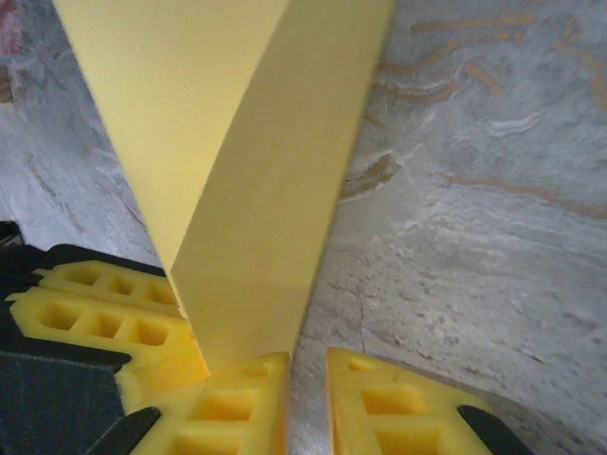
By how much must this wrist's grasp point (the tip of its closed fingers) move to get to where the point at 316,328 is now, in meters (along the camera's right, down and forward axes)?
(0.003, -0.004, 0.022)

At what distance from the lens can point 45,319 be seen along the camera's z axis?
98 mm

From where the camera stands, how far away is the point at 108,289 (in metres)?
0.12

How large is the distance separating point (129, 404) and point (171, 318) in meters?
0.03

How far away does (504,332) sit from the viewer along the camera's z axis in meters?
0.08

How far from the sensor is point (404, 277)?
91 mm

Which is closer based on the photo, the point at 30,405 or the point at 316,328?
the point at 30,405

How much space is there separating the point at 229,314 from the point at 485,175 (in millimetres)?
66

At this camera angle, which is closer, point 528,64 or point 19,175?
point 528,64

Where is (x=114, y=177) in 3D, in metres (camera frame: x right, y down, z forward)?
(-0.101, -0.027, 0.195)

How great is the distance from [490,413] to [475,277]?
0.03 m

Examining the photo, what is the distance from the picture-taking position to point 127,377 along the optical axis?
0.09 m

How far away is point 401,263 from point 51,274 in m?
0.10

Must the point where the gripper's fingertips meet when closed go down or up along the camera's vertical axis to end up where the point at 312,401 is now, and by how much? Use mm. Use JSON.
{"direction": "down", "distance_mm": 23}

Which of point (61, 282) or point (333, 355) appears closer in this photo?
point (333, 355)

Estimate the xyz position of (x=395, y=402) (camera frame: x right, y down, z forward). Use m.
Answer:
(0.018, 0.034, 0.072)

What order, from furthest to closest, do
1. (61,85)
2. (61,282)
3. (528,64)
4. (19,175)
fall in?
1. (19,175)
2. (61,85)
3. (61,282)
4. (528,64)

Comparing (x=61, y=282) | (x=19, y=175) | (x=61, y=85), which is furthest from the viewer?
(x=19, y=175)

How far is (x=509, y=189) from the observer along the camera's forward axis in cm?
7.1

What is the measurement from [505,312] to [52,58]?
10.65 inches

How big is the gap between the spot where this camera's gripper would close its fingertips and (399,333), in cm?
2.5

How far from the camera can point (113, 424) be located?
0.09 m

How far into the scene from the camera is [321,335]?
0.374 ft

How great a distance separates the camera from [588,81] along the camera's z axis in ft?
0.20

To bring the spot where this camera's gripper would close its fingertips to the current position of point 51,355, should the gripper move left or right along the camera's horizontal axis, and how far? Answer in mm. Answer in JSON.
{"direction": "left", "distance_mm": 60}

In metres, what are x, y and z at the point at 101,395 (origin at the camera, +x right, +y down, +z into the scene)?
(-0.050, 0.041, 0.090)
